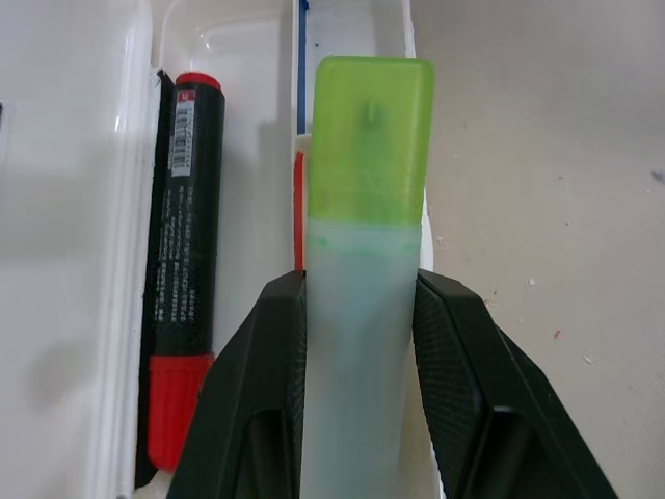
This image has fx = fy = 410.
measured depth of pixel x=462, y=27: 138mm
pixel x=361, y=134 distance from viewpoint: 93mm
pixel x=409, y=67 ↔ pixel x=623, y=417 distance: 109mm
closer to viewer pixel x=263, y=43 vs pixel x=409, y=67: pixel x=409, y=67
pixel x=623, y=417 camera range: 111mm
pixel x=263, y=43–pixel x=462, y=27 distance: 73mm
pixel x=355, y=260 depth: 93mm
